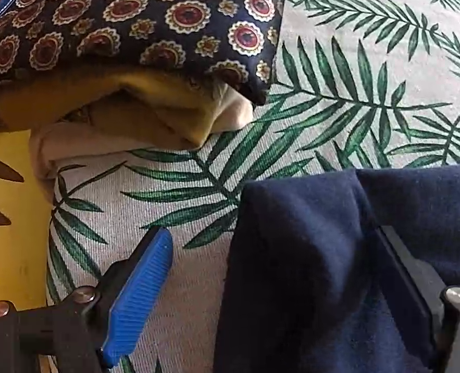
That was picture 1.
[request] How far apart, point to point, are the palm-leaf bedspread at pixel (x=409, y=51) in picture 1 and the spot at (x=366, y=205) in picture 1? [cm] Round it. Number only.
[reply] 13
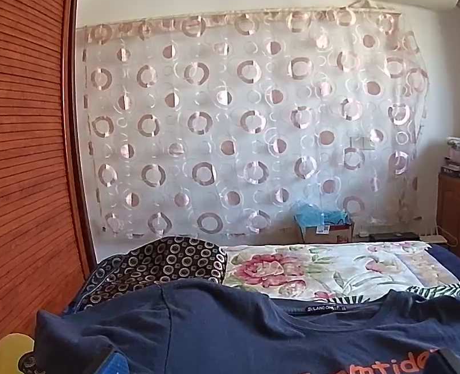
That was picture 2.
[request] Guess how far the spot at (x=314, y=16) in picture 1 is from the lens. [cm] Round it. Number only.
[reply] 19
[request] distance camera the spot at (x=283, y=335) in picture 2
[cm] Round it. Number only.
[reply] 40
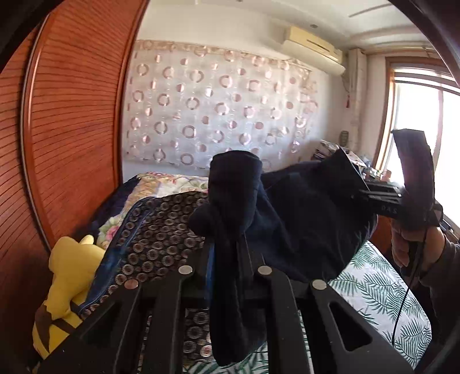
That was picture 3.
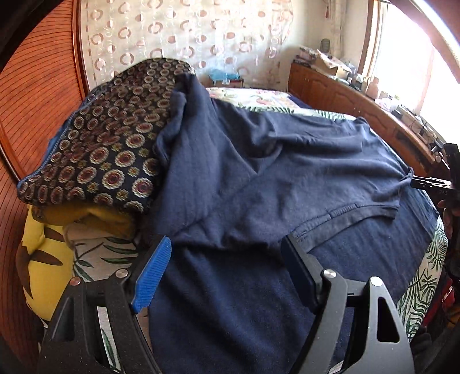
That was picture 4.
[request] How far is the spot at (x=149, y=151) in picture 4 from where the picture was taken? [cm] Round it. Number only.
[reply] 13
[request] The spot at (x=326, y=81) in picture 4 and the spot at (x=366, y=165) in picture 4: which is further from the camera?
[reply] spot at (x=326, y=81) in picture 4
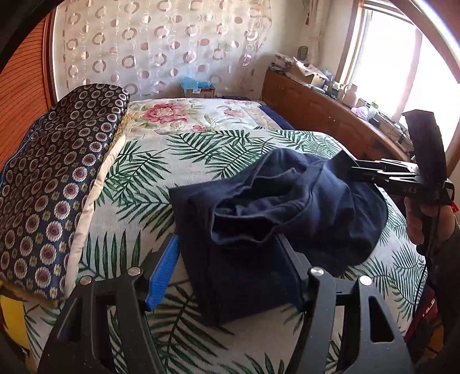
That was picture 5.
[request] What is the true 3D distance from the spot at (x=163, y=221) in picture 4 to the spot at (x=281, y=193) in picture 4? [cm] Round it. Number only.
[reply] 12
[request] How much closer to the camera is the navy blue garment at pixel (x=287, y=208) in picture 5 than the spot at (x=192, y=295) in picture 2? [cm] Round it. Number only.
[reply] 27
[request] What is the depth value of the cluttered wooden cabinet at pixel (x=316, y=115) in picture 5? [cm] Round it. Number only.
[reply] 131
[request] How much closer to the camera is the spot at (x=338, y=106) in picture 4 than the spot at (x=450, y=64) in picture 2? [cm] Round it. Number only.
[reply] 72
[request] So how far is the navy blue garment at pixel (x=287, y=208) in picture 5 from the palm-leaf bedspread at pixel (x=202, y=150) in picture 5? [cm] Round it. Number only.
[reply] 17
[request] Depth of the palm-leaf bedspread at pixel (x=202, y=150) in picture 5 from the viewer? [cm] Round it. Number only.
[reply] 26
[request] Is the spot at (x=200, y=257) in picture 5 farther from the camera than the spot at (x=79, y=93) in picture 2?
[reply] no
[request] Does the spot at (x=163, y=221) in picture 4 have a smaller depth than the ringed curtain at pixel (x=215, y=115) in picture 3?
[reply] yes
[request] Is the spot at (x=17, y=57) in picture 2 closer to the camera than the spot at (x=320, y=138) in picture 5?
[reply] no
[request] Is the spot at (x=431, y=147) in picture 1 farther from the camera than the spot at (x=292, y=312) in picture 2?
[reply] no
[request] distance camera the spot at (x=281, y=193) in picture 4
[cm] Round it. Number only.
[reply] 18
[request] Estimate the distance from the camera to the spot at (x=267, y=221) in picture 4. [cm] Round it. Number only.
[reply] 15
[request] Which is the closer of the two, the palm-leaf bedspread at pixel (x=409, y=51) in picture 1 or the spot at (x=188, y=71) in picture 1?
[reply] spot at (x=188, y=71) in picture 1
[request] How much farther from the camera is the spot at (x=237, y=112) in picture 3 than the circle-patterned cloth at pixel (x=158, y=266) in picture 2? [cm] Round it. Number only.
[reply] 128
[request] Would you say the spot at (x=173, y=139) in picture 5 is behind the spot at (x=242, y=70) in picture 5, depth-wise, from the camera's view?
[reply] no
